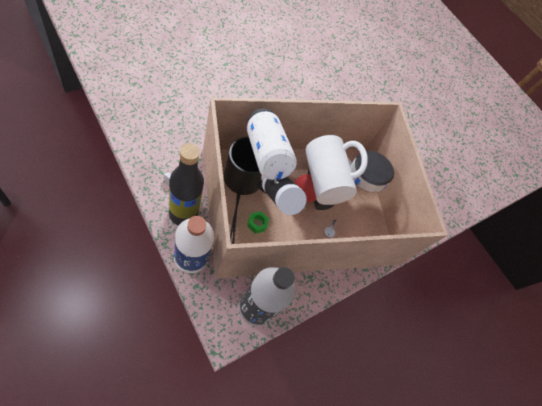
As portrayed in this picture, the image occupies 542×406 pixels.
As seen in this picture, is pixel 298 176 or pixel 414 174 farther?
pixel 298 176

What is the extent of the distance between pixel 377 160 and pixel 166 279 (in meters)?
1.01

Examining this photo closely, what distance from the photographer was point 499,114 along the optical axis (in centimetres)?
118.1

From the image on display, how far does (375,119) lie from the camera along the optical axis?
35.43 inches

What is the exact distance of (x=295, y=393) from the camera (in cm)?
147.8

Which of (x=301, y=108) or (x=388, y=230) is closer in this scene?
(x=301, y=108)

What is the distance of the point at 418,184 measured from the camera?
0.81 meters

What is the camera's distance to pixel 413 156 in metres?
0.82

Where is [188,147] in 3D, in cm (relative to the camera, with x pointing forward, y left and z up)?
(62.9, 12.9, 8.7)

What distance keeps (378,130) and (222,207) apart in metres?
0.46

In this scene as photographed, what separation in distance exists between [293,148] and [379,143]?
0.637ft

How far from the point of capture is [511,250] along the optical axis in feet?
6.02

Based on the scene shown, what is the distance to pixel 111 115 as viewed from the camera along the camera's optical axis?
0.89 m

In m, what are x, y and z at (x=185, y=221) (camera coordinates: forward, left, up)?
(0.690, 0.147, -0.032)

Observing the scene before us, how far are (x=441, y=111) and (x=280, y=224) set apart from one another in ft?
1.96

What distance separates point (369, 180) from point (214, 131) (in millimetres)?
320

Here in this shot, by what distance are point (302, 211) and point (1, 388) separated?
1162 mm

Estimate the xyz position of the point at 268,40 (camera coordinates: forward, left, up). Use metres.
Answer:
(1.105, 0.006, 0.440)

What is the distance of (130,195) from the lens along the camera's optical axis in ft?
5.46

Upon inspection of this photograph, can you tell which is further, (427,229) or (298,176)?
(298,176)

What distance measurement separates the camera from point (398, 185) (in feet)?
2.87
